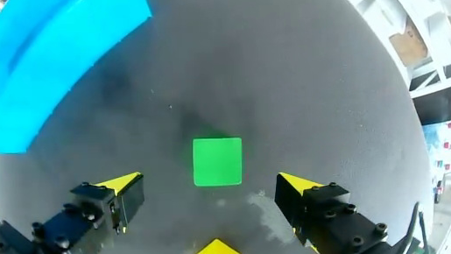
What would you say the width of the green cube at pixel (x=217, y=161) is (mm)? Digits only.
29
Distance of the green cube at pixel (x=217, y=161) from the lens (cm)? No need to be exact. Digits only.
11
